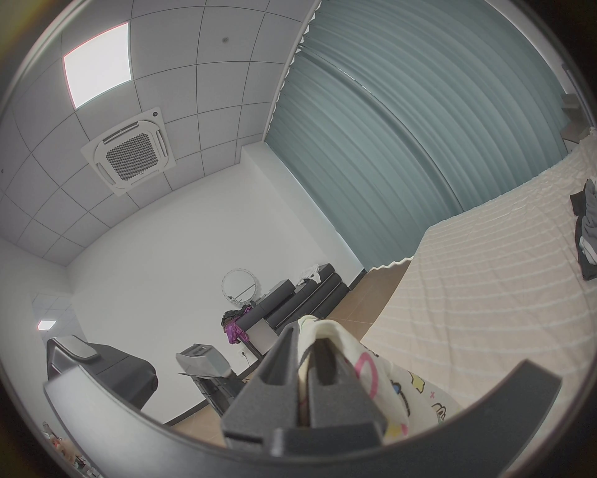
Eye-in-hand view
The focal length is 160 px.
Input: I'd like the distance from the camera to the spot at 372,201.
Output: Approx. 1.83 meters.
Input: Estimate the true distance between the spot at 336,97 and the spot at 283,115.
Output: Approx. 0.97 meters.
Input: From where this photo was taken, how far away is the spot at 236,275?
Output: Approx. 2.16 meters.
